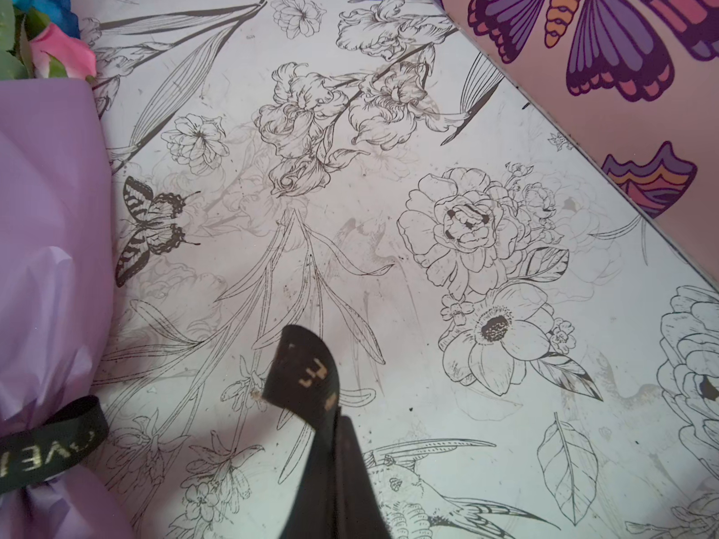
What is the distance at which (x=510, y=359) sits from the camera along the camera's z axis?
235 mm

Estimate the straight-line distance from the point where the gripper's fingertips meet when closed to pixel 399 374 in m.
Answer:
0.135

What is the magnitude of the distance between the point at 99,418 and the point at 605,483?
1.029 ft

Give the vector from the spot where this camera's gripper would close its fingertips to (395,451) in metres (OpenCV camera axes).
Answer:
(0.032, 0.065, 0.113)

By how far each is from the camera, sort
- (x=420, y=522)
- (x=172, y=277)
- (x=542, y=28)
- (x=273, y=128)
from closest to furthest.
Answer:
1. (x=420, y=522)
2. (x=172, y=277)
3. (x=273, y=128)
4. (x=542, y=28)

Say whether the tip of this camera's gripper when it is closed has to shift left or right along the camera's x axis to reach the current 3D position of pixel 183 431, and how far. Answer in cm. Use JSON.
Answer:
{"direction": "left", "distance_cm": 10.9}

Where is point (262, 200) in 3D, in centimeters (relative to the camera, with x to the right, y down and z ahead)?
(-8.3, -5.5, 25.1)

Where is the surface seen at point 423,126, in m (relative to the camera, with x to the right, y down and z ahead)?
(0.058, -0.126, 0.290)

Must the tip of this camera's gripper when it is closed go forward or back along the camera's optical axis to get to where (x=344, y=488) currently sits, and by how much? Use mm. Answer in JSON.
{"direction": "back", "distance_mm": 28}

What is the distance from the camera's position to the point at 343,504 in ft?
0.210

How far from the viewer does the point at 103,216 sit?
0.210 meters

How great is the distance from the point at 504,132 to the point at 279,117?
0.213 metres

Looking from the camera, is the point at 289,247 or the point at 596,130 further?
the point at 596,130

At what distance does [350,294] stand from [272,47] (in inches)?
10.06

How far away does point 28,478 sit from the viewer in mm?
133

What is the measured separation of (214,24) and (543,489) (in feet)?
1.556

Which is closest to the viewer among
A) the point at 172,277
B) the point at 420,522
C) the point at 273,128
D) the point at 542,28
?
the point at 420,522

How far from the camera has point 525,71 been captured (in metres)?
0.364

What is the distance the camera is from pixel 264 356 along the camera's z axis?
21.5cm

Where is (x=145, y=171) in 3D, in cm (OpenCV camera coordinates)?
(-18.7, -8.0, 24.7)

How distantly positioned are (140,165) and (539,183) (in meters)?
0.352

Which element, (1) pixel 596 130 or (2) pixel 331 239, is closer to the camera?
(2) pixel 331 239

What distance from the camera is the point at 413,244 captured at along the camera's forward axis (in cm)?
25.4

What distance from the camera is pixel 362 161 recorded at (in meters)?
0.272

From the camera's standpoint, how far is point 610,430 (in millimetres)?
228

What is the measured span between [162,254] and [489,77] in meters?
0.344

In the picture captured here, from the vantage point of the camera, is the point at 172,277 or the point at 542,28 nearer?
the point at 172,277
